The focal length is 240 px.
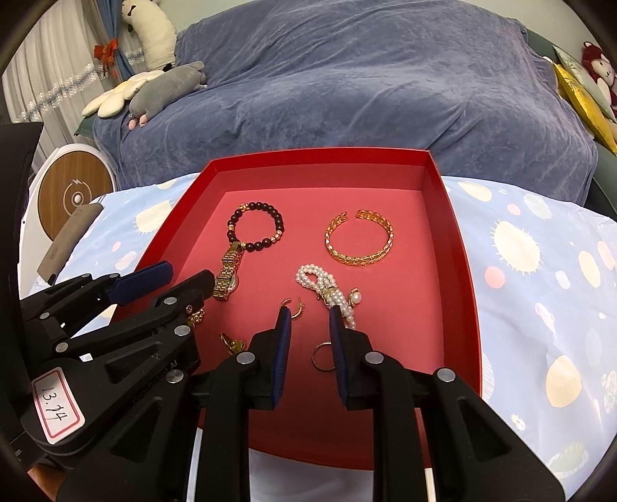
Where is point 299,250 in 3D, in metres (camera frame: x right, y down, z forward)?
(-0.008, 0.000, 0.206)

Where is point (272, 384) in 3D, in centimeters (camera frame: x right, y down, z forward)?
(-1.2, 4.4, 7.0)

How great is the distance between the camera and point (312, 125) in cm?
61.1

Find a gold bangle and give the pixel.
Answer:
(359, 240)

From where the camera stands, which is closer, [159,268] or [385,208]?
[159,268]

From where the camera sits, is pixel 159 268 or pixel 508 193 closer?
pixel 159 268

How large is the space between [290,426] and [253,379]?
82mm

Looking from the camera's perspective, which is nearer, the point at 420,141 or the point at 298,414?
the point at 298,414

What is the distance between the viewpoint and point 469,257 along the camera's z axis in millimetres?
168

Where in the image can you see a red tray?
[321, 153]

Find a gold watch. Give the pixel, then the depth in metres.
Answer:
(230,275), 0.191 metres

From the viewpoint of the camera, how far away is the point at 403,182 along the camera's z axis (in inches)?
8.83

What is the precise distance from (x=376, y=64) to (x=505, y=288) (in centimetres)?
91.0

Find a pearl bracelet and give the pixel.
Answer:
[327,287]

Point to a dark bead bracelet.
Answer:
[257, 228]

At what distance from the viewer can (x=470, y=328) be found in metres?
0.098

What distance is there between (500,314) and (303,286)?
0.160 m

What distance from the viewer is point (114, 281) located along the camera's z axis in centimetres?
11.2

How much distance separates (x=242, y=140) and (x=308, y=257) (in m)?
0.640

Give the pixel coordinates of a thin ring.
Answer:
(322, 358)

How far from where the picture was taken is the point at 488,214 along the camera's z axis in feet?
0.655

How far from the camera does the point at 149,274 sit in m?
0.136

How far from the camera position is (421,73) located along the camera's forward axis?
58.5 centimetres
